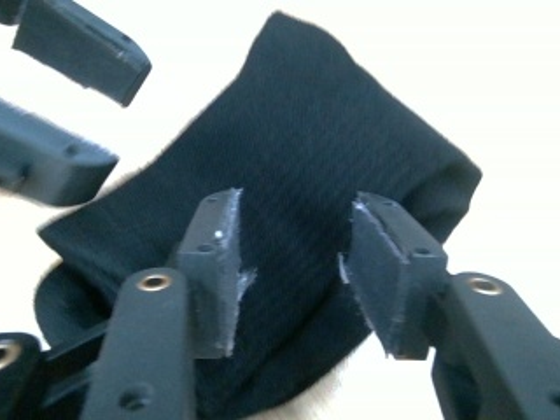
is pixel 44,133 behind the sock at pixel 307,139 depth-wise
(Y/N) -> N.
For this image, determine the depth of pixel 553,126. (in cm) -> Approx. 16.9 cm.
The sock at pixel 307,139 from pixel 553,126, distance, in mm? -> Approx. 122 mm.
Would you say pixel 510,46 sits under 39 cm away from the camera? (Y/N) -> Y.
